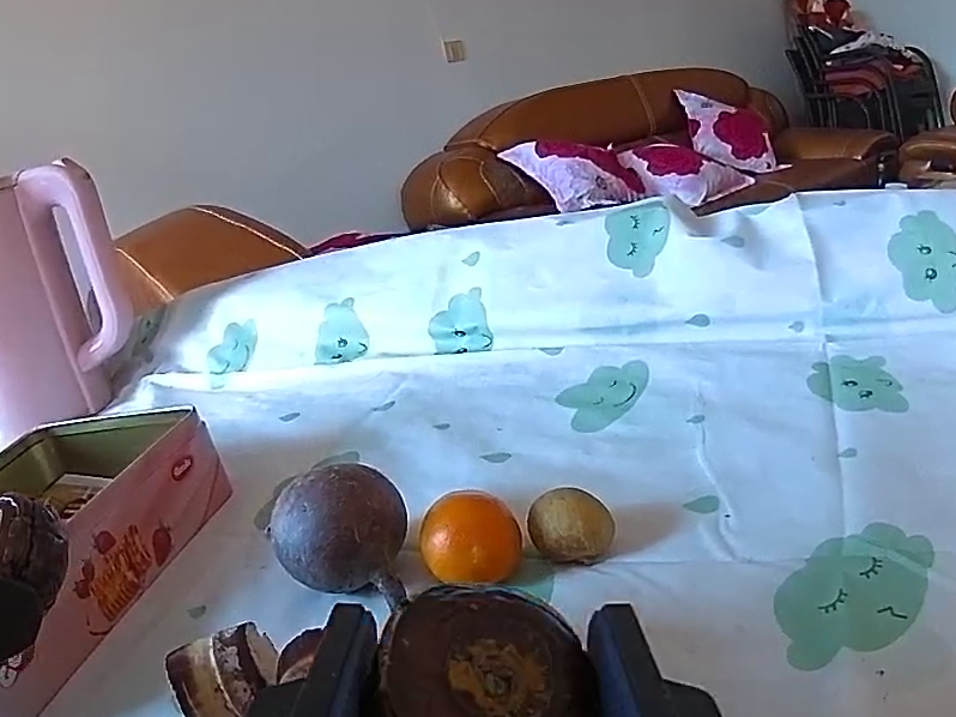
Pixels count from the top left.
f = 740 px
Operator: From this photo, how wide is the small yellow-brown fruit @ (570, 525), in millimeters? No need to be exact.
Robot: Around 30 millimeters.
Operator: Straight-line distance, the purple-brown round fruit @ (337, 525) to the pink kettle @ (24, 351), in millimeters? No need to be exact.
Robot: Around 413 millimeters.
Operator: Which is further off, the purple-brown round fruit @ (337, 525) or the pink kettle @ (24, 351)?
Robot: The pink kettle.
